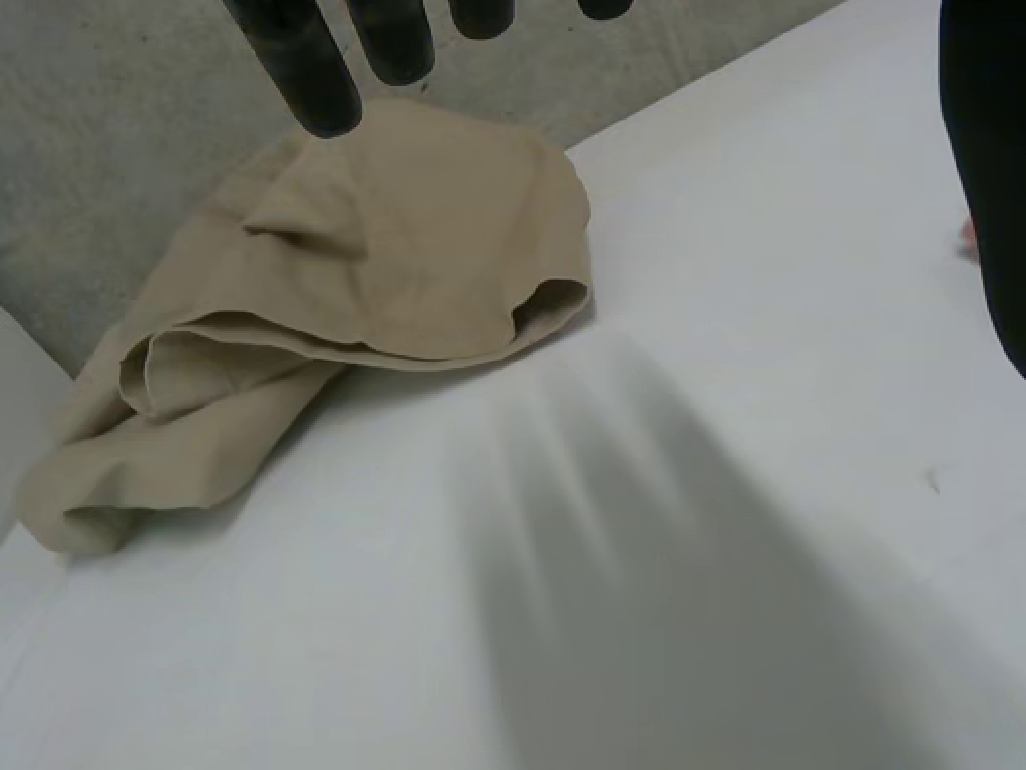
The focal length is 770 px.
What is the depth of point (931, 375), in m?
0.238
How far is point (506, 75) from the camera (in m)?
0.640
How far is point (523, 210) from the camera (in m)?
0.424
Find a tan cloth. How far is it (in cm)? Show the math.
Pixel: (416, 241)
Edge pixels: (64, 414), (566, 161)
Span in pixels = sqrt((566 - 64)^2 + (414 - 161)^2) = 562 px
Actual span ≈ 29.4 cm
Distance from the camera = focal length * actual span / span in pixels = 770 * 29.4 / 562 = 40.3 cm
